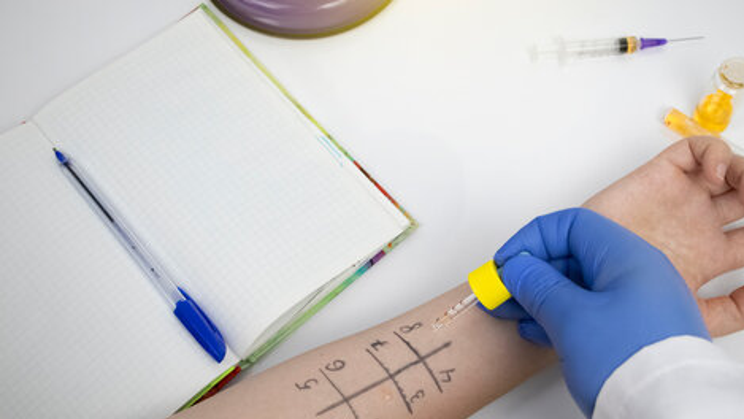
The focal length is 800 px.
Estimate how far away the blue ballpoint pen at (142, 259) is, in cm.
44.4
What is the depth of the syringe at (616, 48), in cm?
52.6
